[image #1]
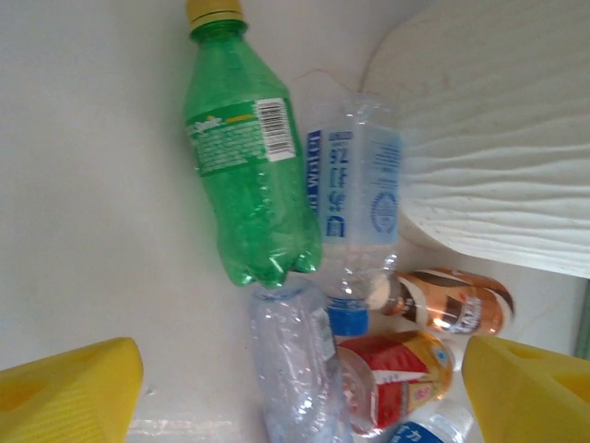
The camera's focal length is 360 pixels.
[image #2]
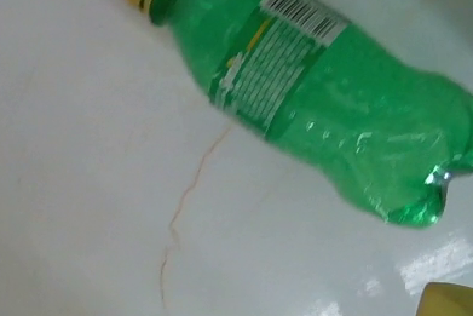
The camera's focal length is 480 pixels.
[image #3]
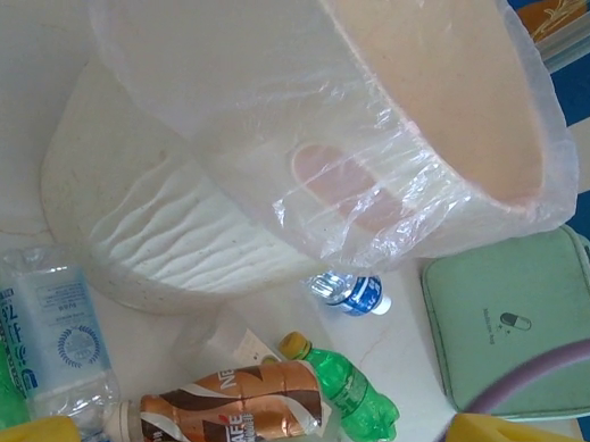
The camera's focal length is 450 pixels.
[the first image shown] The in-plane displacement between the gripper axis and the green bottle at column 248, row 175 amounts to 0.026 metres to the left and 0.013 metres up.
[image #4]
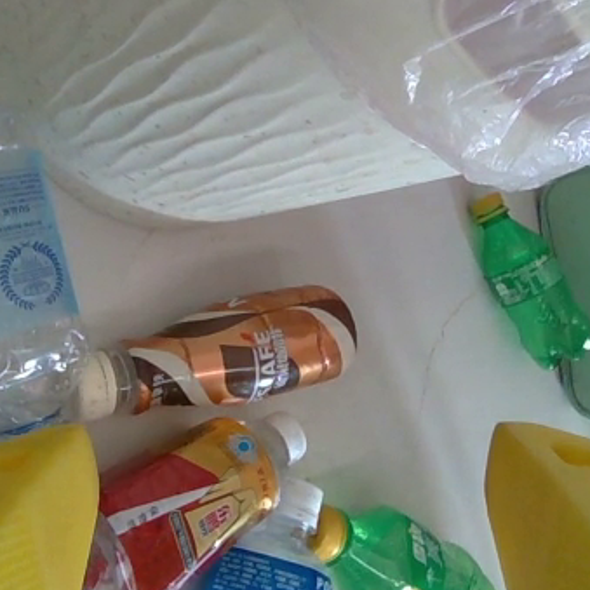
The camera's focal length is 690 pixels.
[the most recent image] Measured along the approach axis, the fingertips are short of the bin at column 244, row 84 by 0.159 metres.
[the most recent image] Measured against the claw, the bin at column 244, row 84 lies left.
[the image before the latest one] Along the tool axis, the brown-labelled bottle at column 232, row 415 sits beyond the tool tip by 0.179 metres.
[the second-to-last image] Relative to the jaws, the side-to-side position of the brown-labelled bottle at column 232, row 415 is 0.020 metres to the left.
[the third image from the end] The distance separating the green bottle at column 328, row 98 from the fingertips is 0.103 metres.
